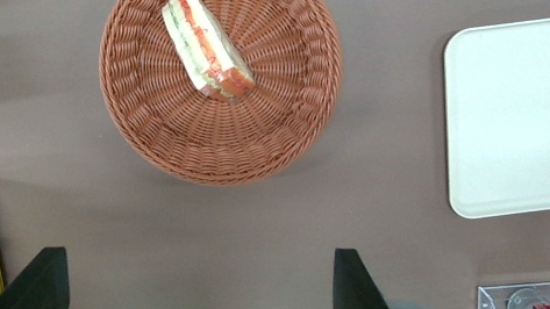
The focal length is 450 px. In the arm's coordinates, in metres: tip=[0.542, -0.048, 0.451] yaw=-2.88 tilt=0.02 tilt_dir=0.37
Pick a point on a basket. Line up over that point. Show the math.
Basket: pixel (202, 139)
Where the gripper would land: (234, 93)
Offset right in the image ≈ -0.043 m
Offset up in the image ≈ -0.061 m
Image right, in the arm's axes = (cos(yaw), sin(yaw)) = (cos(-2.88), sin(-2.88)) = (-0.966, -0.259)
Image up, in the arm's axes = (-sin(yaw), cos(yaw)) = (0.259, -0.966)
Move = offset right × image right + offset up × image up = -0.043 × (-0.966, -0.259) + (-0.061) × (0.259, -0.966) = (0.026, 0.070) m
Target = tip + move = (0.542, -0.048) + (0.026, 0.070) = (0.568, 0.022) m
Length of the move = √(0.026² + 0.070²) = 0.075 m
Lined up before the move (within 0.02 m)? 0.075 ≥ 0.02, so no
